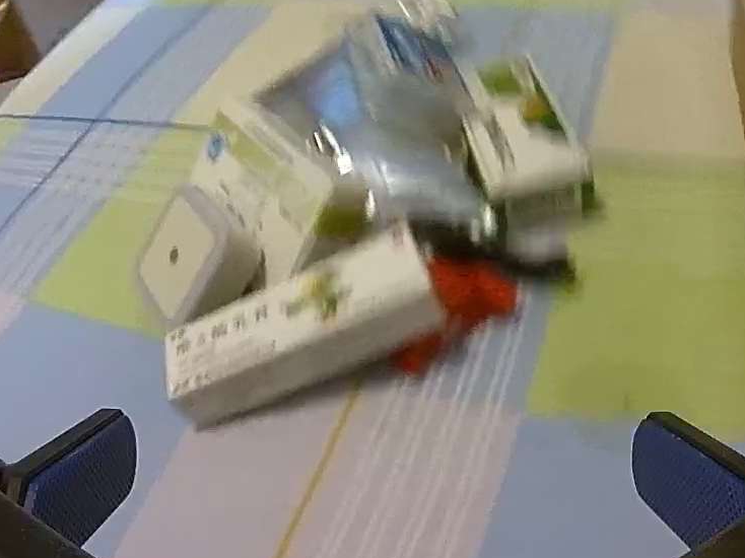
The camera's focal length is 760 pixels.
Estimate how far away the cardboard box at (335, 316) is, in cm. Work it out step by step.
True size ≈ 12.7 cm
Opposite edges: (167, 395), (429, 273)
Size in the image = √((429 − 167)² + (395 − 273)²) = 289 px
Distance = focal length × true size / size in the image = 760 × 12.7 / 289 = 33.4 cm
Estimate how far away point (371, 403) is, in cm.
33.1
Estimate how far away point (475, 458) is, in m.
0.302
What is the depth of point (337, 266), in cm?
33.5
